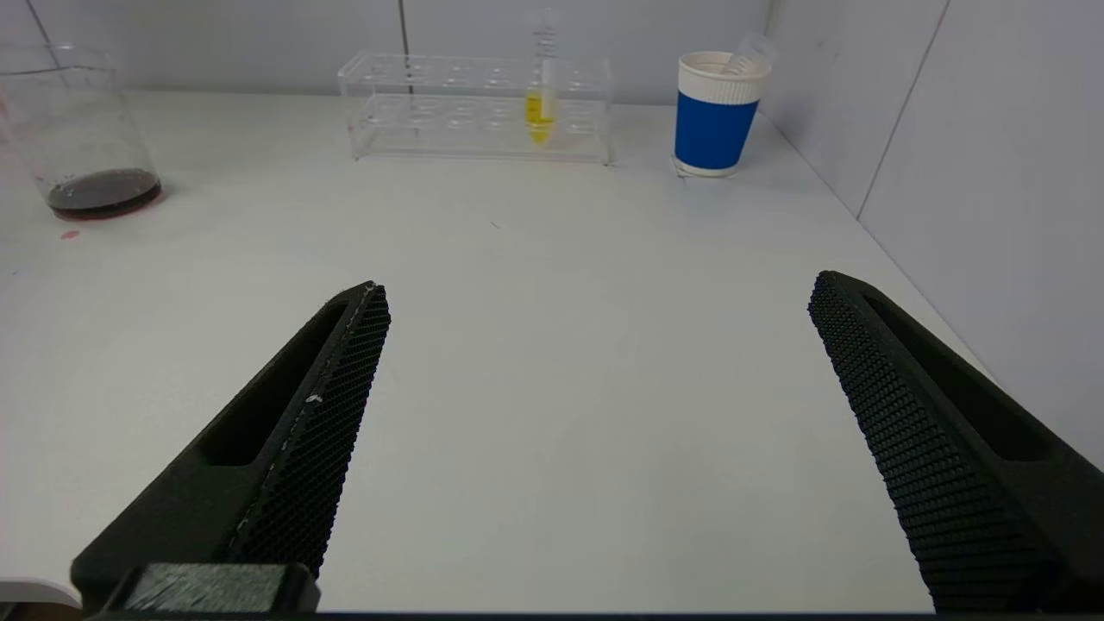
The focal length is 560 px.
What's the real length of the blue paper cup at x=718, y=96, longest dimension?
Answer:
Approximately 0.110 m.
